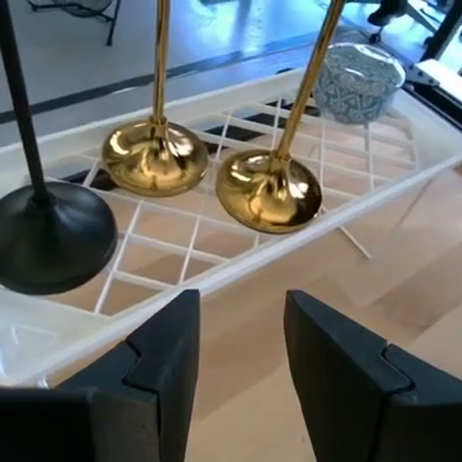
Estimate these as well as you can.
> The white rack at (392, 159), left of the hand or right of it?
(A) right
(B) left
A
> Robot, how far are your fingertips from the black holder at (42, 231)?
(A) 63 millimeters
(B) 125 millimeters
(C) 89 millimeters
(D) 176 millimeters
B
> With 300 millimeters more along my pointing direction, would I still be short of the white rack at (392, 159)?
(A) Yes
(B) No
B
